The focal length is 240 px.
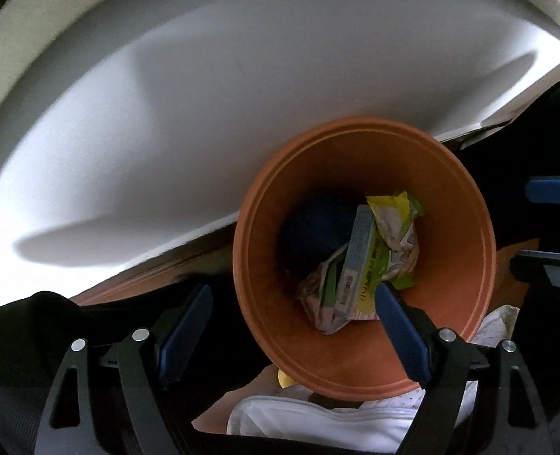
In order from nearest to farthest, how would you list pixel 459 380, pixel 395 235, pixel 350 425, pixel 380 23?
pixel 459 380
pixel 380 23
pixel 350 425
pixel 395 235

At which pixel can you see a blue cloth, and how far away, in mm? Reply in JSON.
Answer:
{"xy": [316, 227], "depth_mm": 271}

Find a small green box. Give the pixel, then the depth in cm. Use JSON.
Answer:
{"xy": [356, 263], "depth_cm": 26.1}

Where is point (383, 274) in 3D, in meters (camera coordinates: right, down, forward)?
(0.120, 0.056, 0.262)

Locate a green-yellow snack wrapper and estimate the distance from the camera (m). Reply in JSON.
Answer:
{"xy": [395, 224], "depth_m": 0.246}

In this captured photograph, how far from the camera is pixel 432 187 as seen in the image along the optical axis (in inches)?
8.23

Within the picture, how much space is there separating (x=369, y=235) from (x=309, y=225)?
6.9 cm

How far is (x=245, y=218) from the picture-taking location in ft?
0.546

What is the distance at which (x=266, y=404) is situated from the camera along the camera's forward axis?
0.611 feet

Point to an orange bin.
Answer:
(269,219)

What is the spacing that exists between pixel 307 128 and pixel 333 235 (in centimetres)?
13.5

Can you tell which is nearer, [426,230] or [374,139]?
[374,139]

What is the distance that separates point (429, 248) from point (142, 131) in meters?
0.304

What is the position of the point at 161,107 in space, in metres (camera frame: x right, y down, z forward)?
(-0.054, -0.053, 0.091)

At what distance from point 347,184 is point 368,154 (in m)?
0.058

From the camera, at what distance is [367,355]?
0.227 meters

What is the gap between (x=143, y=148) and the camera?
0.112m

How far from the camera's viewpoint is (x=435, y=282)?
0.239 m

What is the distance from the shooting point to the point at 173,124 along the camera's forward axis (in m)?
0.106

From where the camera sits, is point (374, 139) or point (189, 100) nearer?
point (189, 100)

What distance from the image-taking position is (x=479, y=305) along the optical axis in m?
0.163
